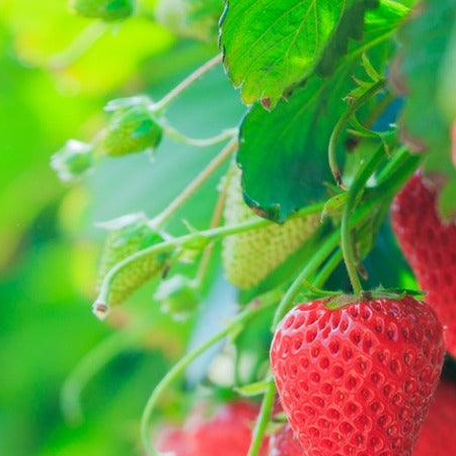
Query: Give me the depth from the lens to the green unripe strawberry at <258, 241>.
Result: 401 mm.
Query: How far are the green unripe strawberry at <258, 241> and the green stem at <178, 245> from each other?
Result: 19 mm.
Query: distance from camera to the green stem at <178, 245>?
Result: 391 mm.
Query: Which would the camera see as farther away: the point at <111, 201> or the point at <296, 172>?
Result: The point at <111, 201>.
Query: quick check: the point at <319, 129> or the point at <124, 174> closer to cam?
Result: The point at <319, 129>.
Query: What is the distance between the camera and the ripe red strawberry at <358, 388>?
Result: 366 mm.
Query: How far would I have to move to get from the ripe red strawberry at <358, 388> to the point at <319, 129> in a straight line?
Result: 56 mm.
